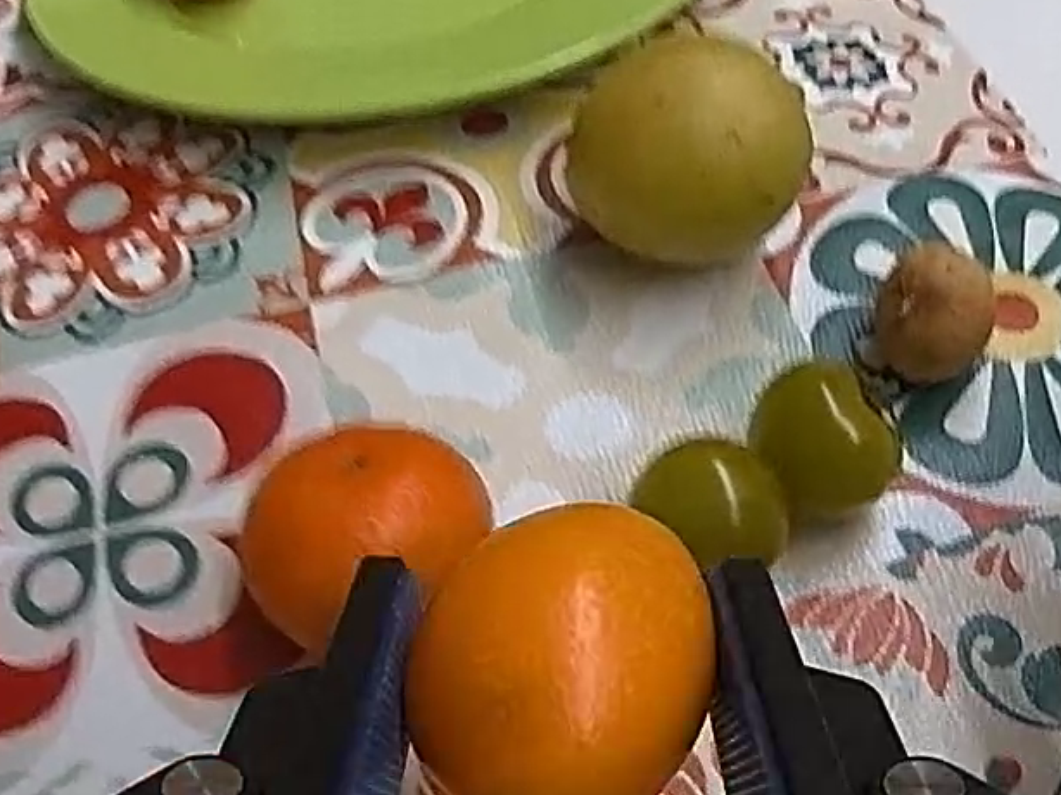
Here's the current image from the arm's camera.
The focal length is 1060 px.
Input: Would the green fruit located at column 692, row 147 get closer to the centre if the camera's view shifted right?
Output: yes
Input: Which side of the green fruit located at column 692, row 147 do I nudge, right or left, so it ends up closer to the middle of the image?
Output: right
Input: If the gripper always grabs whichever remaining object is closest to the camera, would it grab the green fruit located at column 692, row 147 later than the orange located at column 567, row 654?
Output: yes
